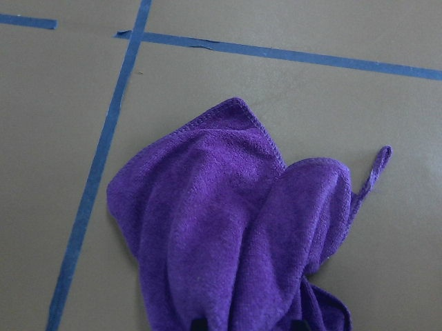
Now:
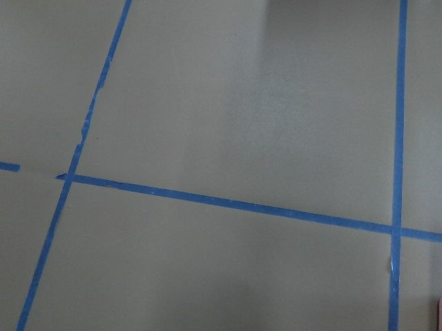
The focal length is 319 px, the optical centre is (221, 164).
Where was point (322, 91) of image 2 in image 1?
out of view
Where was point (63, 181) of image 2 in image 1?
[127, 41]
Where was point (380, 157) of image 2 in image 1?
out of view
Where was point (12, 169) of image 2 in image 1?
[45, 26]
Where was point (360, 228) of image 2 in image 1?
out of view
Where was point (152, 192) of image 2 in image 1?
[263, 54]
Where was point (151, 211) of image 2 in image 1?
[266, 76]
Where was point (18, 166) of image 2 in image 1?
[54, 22]
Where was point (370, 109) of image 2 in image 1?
out of view
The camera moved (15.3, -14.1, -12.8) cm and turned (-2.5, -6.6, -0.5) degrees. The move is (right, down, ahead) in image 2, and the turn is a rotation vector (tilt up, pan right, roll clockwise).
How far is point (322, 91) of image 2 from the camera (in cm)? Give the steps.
Match in image 1: out of view, so can't triangulate
Depth by eye ~ 41.3 cm
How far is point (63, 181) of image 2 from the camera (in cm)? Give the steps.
Match in image 1: (127, 41)
Lens distortion: small
Without the rotation = (127, 41) rotated by (2.5, 6.6, 0.5) degrees = (166, 28)
Shift in y = 28 - 181 = -153 px
Pixels from centre = 28 - 164 = -136 px
Depth = (focal length * move down - pixels from centre * move ahead) / shift = (319 * (-14.1) - (-136) * (-12.8)) / (-153) = (-4497.9 - 1740.8) / (-153) = -6238.7 / (-153) = 40.8 cm
